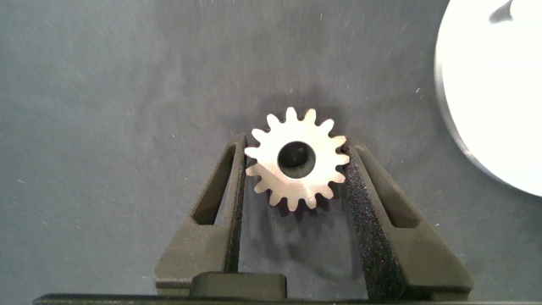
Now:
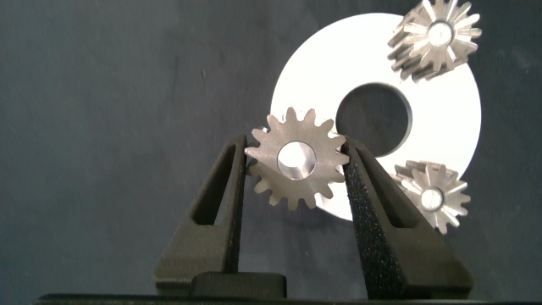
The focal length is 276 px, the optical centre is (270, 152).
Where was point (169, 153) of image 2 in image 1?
[277, 44]
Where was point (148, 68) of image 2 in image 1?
out of view
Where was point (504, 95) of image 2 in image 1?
out of view
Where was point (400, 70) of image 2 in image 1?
out of view
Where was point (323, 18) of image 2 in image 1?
out of view
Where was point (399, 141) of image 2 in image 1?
out of view
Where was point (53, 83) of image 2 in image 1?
out of view
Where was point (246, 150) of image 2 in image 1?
on the gripper
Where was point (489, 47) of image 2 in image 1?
out of view
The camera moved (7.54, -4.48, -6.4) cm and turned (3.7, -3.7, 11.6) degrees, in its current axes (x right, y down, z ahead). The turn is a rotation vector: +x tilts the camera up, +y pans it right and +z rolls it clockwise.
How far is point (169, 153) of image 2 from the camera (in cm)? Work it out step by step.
Same point in image 1: (277, 44)
Lens distortion: small
Corrected for the turn = (277, 44) rotated by (-3.7, 3.7, -11.6) degrees = (275, 63)
Shift in x = 275 − 169 = 106 px
Pixels from centre = 275 − 270 = 5 px
Depth = (focal length × move right − pixels from centre × move ahead) ÷ shift = (276 × 7.54 − 5 × (-6.4)) ÷ 106 = (2081.04 − (-32)) ÷ 106 = 2113.04 ÷ 106 = 19.9 cm
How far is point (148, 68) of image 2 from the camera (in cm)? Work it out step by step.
Same point in image 1: out of view, so can't triangulate
Depth ≈ 19.5 cm
